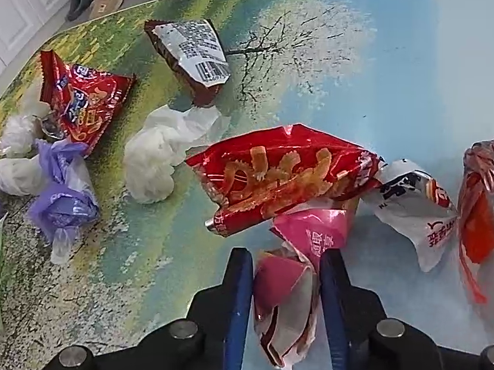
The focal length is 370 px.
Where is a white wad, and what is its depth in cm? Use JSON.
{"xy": [160, 157], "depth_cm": 18.2}
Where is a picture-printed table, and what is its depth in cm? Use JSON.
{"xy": [470, 50], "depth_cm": 20.1}
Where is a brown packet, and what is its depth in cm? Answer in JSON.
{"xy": [190, 56], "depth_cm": 21.2}
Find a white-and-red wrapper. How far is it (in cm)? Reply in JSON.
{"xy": [416, 217], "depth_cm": 13.2}
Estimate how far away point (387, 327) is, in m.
0.08
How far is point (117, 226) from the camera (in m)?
0.19
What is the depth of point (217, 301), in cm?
8.9
